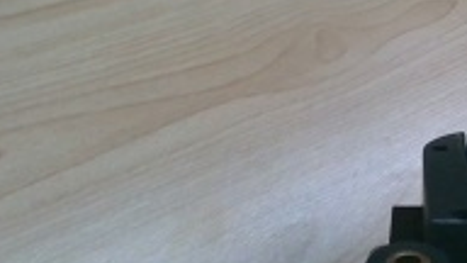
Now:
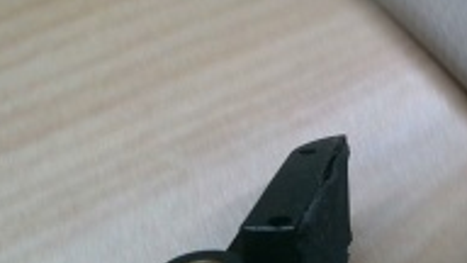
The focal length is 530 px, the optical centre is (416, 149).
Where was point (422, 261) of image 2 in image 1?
out of view
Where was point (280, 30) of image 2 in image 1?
out of view
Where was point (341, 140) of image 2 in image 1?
on the gripper
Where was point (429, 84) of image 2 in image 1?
out of view
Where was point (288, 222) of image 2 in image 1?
on the gripper
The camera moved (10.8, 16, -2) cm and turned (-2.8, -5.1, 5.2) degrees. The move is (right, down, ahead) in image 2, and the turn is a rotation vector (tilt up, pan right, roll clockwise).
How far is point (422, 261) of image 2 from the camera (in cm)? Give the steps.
Same point in image 1: out of view, so can't triangulate
Depth ≈ 11.2 cm
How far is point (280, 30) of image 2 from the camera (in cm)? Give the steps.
Same point in image 1: out of view, so can't triangulate
Depth ≈ 13.6 cm
